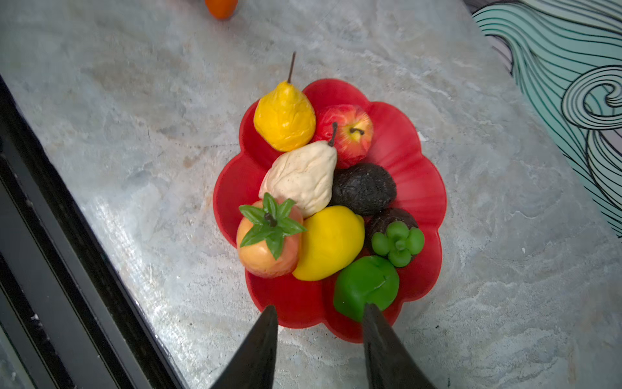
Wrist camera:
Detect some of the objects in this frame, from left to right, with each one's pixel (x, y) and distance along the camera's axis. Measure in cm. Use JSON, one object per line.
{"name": "yellow lemon", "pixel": [285, 117], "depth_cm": 18.9}
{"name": "yellow lemon", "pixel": [334, 237], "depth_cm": 19.8}
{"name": "red apple", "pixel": [354, 135], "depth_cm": 22.1}
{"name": "black avocado", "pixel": [366, 189], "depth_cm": 23.0}
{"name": "black avocado", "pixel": [379, 222], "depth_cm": 23.3}
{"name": "red plate", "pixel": [396, 147], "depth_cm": 28.2}

